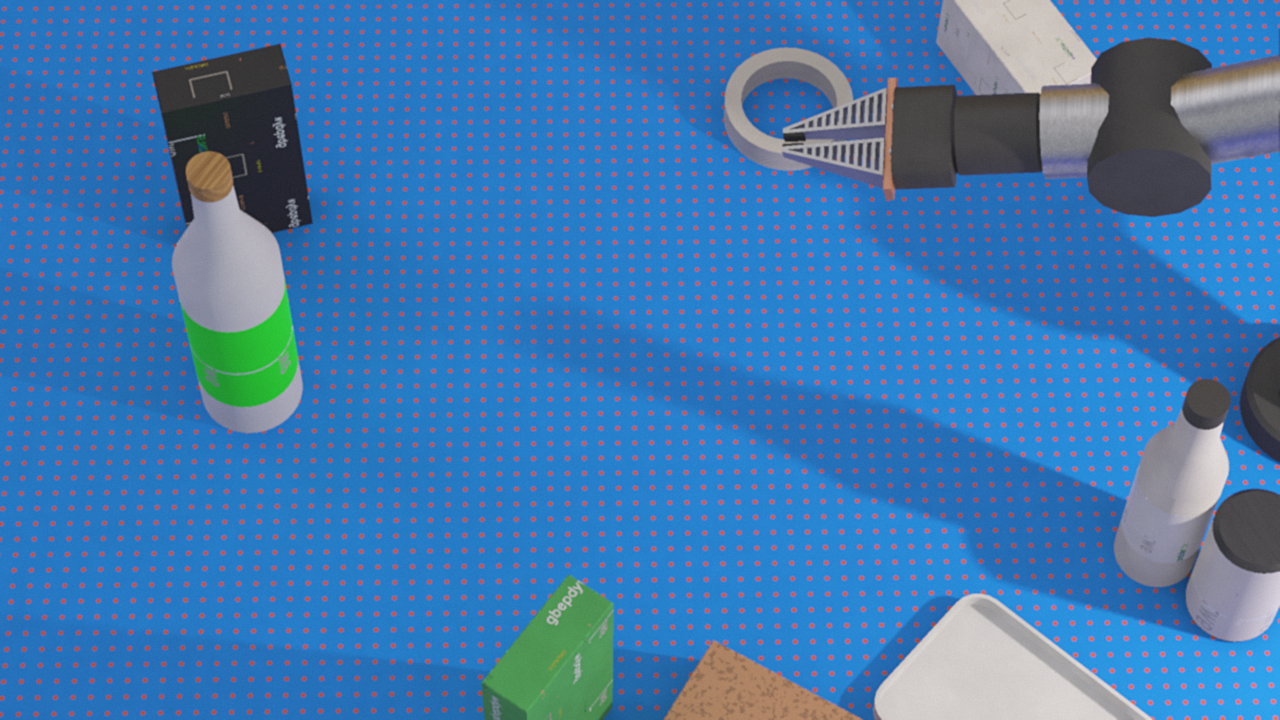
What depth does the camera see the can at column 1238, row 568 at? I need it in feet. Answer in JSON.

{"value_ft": 7.0}

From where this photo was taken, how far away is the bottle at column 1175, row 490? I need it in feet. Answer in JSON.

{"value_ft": 7.0}

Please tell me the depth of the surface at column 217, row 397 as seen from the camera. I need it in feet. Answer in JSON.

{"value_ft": 7.4}

